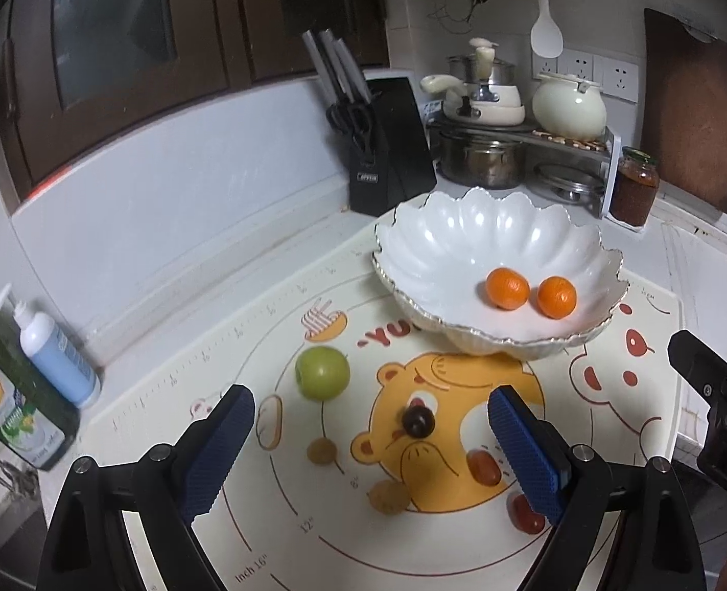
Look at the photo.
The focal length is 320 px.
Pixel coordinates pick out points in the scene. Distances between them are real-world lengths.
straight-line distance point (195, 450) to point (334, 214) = 53 cm
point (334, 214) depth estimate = 56 cm
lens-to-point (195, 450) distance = 7 cm
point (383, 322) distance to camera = 34 cm
